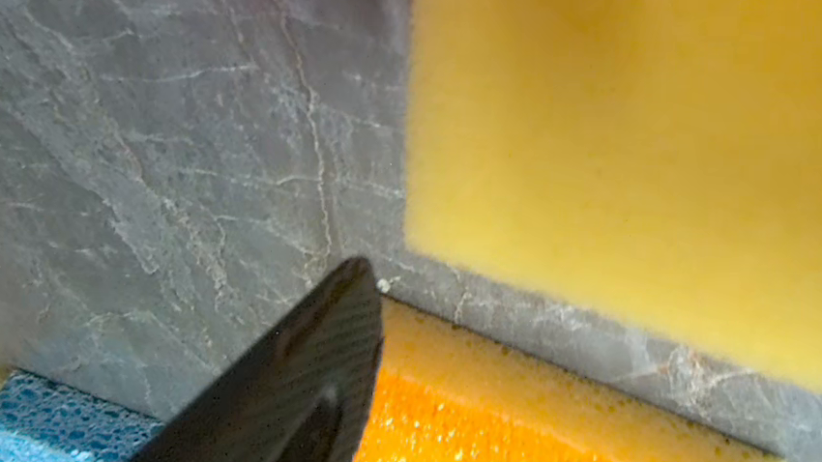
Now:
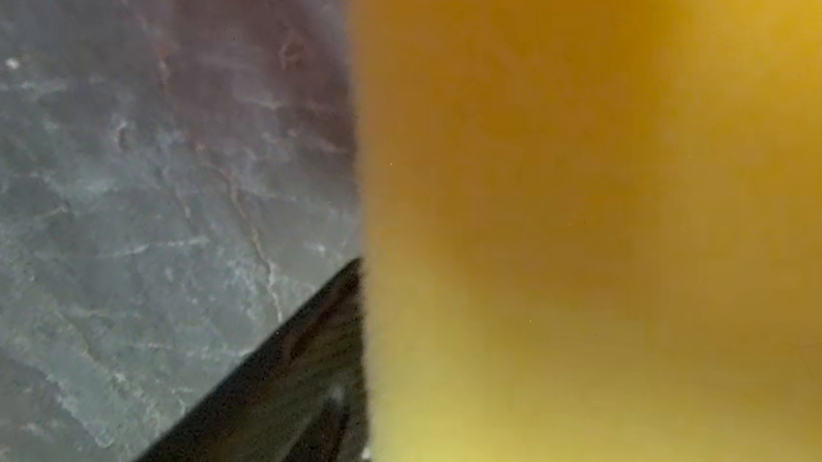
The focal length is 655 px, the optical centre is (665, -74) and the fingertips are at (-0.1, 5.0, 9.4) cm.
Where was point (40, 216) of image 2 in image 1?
[108, 39]
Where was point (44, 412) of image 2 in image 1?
[98, 236]
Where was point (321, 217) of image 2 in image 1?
[360, 47]
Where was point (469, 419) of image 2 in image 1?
[491, 180]
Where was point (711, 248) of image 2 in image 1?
[705, 1]
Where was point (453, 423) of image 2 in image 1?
[477, 184]
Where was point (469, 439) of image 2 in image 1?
[491, 200]
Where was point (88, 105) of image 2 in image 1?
out of view
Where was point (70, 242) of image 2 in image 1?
[133, 65]
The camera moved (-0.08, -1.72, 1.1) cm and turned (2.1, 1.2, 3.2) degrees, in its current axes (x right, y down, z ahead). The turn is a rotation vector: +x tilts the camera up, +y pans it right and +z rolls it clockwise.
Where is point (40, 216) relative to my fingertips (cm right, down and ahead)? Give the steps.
Match in image 1: (108, 39)
Lens distortion: small, but non-square pixels can throw off triangulation
Depth ~ 12.3 cm
Right of the camera ~ -11.8 cm
Down from the camera ~ 5.1 cm
Offset = (right, down, depth) - fingertips = (-11.8, 5.1, 12.3) - (-0.1, 5.0, 9.4) = (-11.7, 0.1, 2.9) cm
Would the fingertips close on that exact spot? no
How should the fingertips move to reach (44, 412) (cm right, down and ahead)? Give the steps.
Match in image 1: (98, 236)
Lens distortion: small, but non-square pixels can throw off triangulation
Depth ~ 15.9 cm
Right of the camera ~ -15.1 cm
Down from the camera ~ 11.1 cm
Offset = (right, down, depth) - fingertips = (-15.1, 11.1, 15.9) - (-0.1, 5.0, 9.4) = (-15.0, 6.1, 6.5) cm
Would the fingertips close on that exact spot? no
